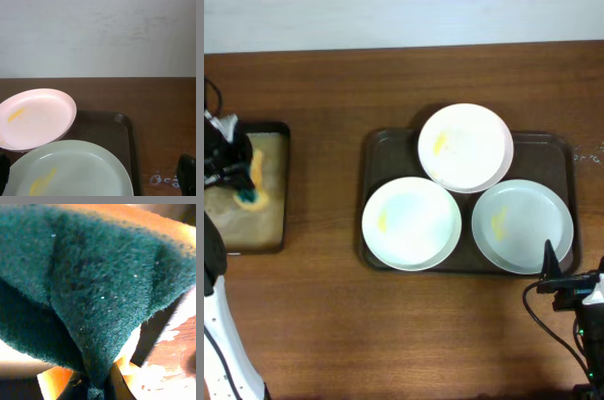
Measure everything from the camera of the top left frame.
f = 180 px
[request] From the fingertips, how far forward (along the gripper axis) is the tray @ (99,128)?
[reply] About 9.9 inches.
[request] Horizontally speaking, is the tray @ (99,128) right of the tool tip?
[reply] Yes.
